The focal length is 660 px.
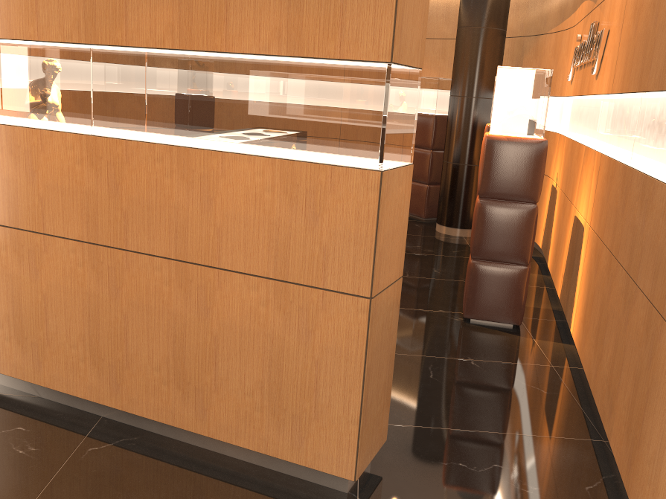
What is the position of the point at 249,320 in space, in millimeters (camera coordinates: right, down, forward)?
(-365, 313, 2911)

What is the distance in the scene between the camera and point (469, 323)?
5.27 m

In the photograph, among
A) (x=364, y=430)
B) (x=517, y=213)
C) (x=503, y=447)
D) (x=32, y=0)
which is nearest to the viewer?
(x=364, y=430)

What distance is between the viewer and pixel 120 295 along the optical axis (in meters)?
3.19

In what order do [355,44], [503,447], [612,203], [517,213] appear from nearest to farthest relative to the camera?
[355,44] < [503,447] < [612,203] < [517,213]

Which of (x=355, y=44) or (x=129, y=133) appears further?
(x=129, y=133)

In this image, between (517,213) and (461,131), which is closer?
(517,213)

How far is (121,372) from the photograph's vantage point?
3277mm

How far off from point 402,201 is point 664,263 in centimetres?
113

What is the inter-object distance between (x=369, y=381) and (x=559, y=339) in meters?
2.75

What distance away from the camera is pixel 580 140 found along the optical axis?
561 centimetres

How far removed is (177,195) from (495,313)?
10.1ft

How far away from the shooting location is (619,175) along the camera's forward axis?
12.6ft

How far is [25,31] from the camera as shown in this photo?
311cm

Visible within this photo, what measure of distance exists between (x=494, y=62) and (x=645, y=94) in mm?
4837

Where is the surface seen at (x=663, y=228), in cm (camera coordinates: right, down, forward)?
(143, -9, 281)

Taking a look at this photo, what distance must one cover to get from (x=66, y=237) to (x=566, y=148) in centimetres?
494

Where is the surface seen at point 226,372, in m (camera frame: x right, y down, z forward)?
(-0.48, 0.56, 3.02)

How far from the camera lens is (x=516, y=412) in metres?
3.81

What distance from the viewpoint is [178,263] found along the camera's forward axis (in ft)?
9.87

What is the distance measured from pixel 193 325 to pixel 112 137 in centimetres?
93

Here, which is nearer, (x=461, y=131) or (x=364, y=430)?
(x=364, y=430)

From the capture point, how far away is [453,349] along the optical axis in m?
4.70
